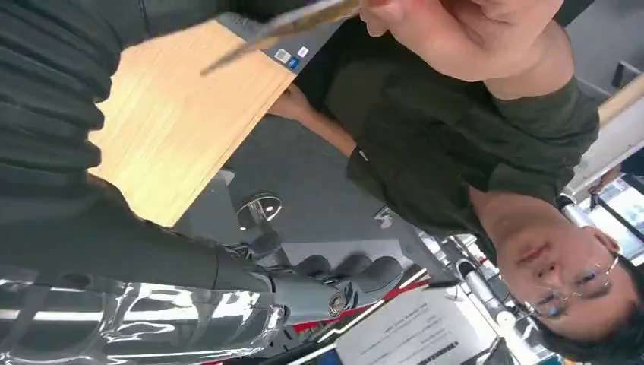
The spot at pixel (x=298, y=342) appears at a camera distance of 135.6 centimetres.
